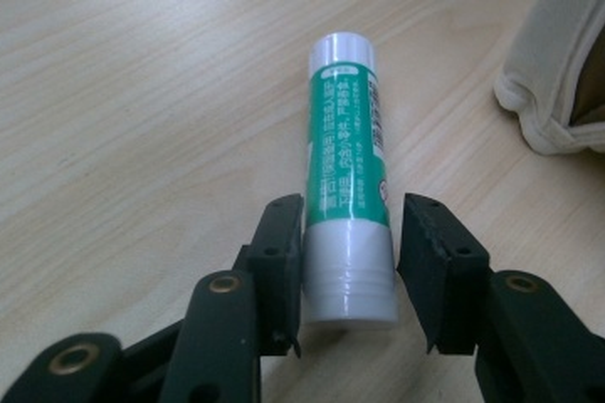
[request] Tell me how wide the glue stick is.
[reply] 2.1 cm
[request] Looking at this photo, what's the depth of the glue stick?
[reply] 8.4 cm
